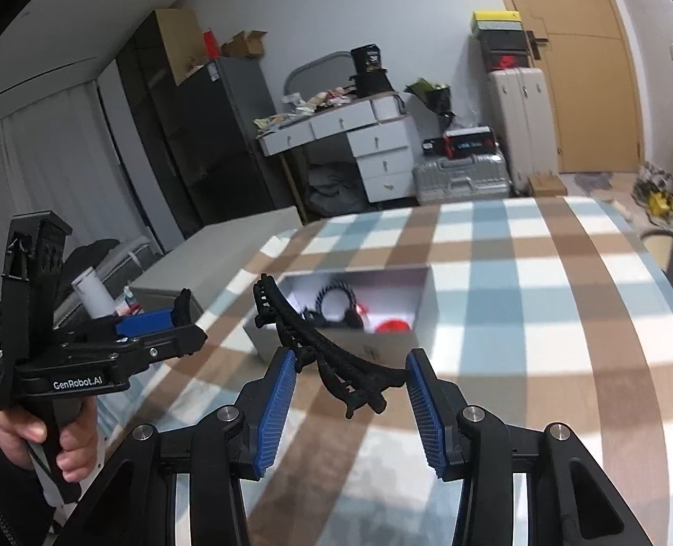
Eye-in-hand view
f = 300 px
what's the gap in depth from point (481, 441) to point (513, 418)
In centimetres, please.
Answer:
12.1 cm
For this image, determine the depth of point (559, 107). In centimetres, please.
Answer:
135.0 cm
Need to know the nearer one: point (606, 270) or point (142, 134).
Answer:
Point (606, 270)
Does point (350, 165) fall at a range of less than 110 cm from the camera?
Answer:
No
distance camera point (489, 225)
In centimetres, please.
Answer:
44.5 cm
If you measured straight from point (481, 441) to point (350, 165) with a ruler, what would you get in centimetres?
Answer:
212.9 cm
